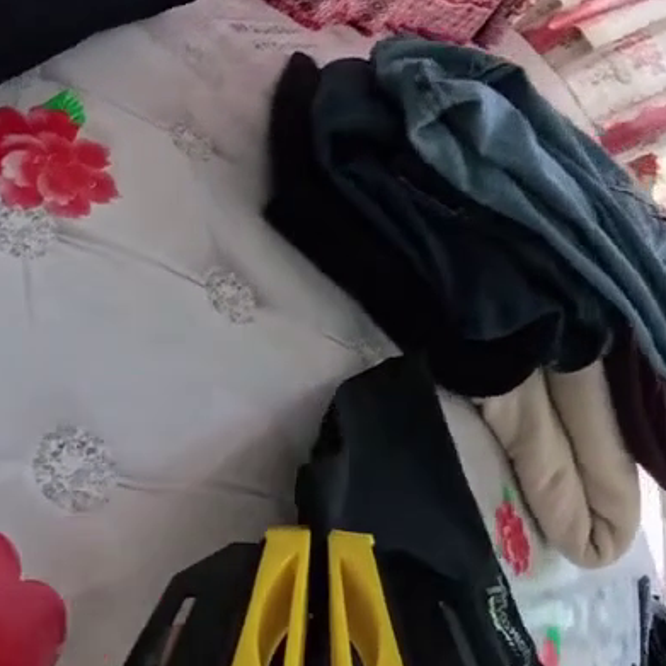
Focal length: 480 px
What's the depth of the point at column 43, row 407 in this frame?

148 millimeters.

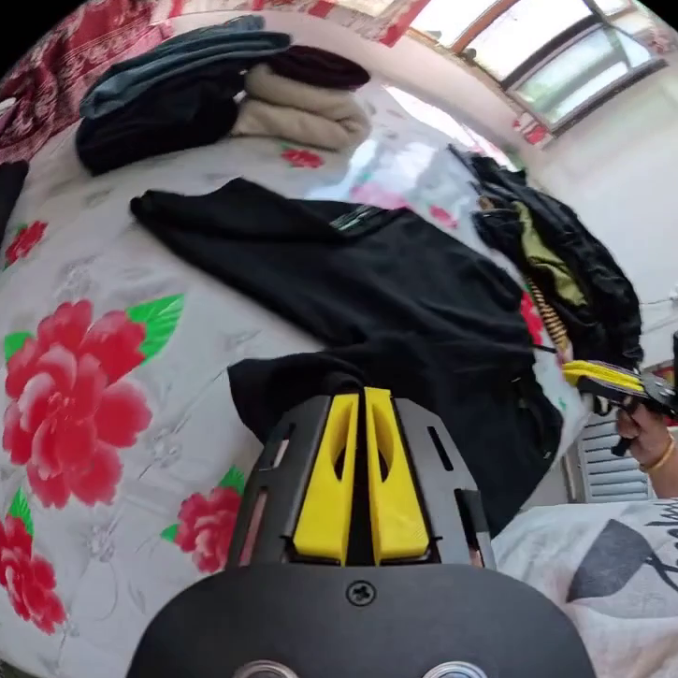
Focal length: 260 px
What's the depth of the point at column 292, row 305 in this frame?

255 millimeters.

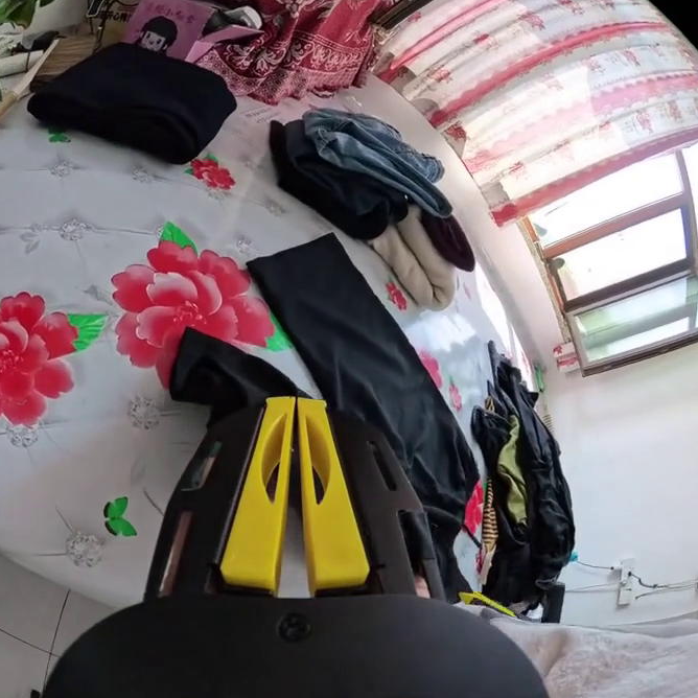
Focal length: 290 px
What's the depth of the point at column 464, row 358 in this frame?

835 millimeters.

